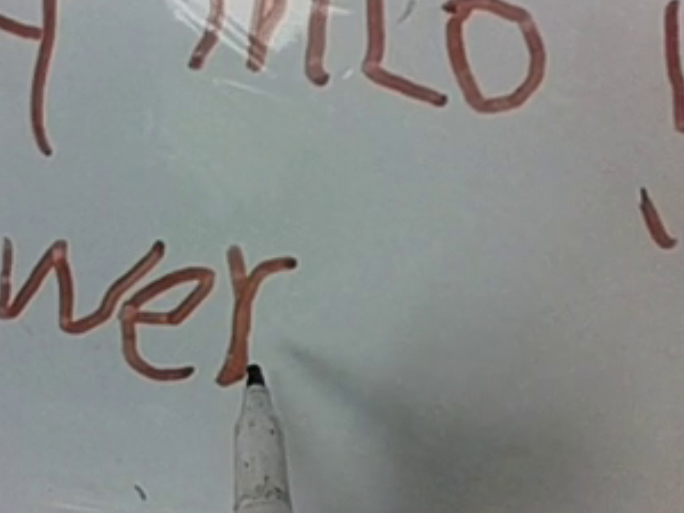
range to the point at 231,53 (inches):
5.4
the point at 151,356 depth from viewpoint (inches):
6.0
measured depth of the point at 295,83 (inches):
5.4
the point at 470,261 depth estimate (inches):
5.6
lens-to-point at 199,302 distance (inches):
5.9
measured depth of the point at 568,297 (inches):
5.5
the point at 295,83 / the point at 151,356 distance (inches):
2.4
